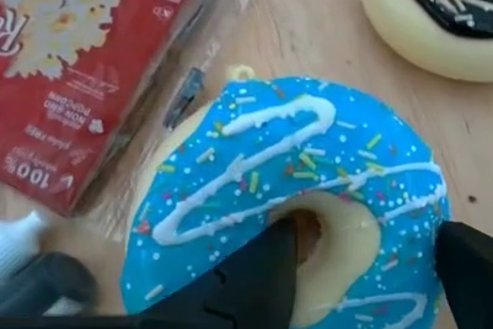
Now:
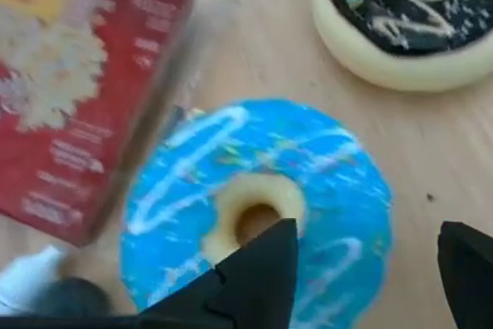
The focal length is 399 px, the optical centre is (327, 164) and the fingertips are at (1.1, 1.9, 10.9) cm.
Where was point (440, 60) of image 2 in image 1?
out of view
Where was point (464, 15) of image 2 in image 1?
out of view
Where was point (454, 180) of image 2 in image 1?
out of view
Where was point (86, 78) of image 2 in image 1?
[93, 24]
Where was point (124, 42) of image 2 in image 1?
out of view
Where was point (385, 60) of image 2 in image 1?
[443, 40]
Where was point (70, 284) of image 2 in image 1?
[52, 259]
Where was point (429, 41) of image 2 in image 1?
out of view
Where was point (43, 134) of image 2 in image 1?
[35, 83]
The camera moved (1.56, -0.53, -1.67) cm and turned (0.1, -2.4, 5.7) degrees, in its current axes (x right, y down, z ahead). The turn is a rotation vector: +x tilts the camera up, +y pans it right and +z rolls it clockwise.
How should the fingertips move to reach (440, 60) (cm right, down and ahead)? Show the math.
Same point in image 1: out of view, so can't triangulate
Estimated depth ~ 12.7 cm
Right of the camera = (x - centre x) * depth / focal length = (440 - 327) * 12.7 / 399 = 3.6 cm
Down from the camera = (y - centre y) * depth / focal length = (60 - 164) * 12.7 / 399 = -3.3 cm
From the fingertips = (right, down, depth) - fingertips = (3.6, -3.3, 12.7) - (1.1, 1.9, 10.9) = (2.5, -5.2, 1.8) cm
Between the fingers? no
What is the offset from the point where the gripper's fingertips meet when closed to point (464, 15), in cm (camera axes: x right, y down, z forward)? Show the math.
Same point in image 1: out of view, so can't triangulate
Estimated depth ~ 12.5 cm
Right of the camera = (x - centre x) * depth / focal length = (464 - 327) * 12.5 / 399 = 4.3 cm
Down from the camera = (y - centre y) * depth / focal length = (15 - 164) * 12.5 / 399 = -4.7 cm
From the fingertips = (right, down, depth) - fingertips = (4.3, -4.7, 12.5) - (1.1, 1.9, 10.9) = (3.2, -6.6, 1.6) cm
Between the fingers? no
